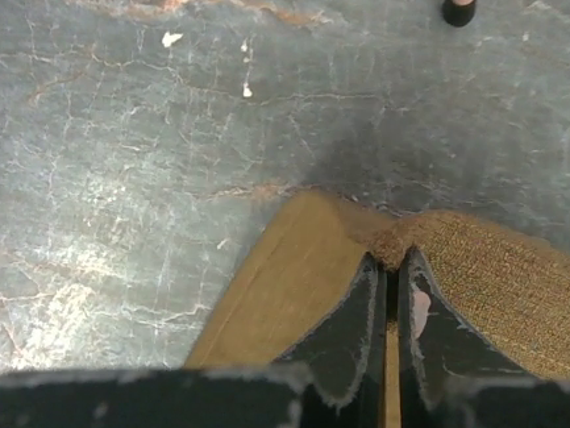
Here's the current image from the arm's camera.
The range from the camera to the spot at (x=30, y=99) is 12.4 inches.
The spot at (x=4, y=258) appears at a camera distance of 12.5 inches.
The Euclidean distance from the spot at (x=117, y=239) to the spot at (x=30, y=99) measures 3.2 inches.
